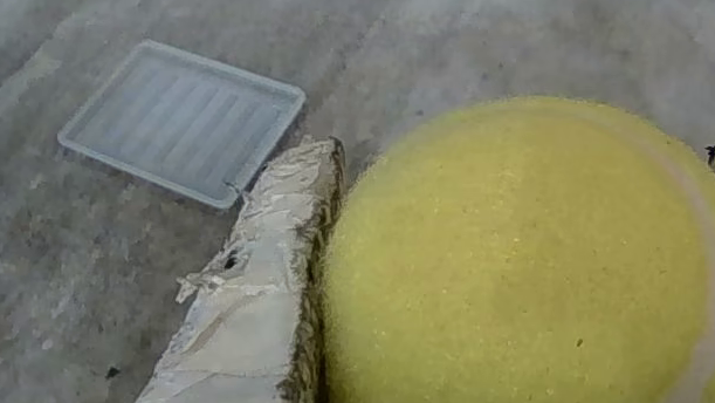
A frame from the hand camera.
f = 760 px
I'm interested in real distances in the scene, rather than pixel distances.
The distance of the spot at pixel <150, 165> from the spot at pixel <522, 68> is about 0.468 meters.
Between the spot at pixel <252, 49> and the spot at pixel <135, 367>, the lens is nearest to the spot at pixel <135, 367>.
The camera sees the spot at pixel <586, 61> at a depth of 0.896 meters.
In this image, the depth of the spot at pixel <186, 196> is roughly 0.916 meters.
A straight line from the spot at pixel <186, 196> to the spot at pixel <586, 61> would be 0.505 meters long.
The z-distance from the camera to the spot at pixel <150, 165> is 0.954 meters.
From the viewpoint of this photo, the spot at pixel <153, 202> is 0.924 meters away.
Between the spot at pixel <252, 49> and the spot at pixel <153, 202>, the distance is 0.246 meters.
